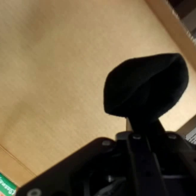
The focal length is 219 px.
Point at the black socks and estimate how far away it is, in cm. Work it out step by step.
Pixel: (146, 86)
Edges: (114, 115), (179, 53)
Span in pixels = √((179 − 114)² + (115 − 53)²) = 90 px
Physical span ≈ 5.3 cm
Depth = focal length × physical span / span in pixels = 219 × 5.3 / 90 = 12.9 cm
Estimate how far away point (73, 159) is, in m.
0.106
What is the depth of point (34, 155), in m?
0.358
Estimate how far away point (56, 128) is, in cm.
35.3
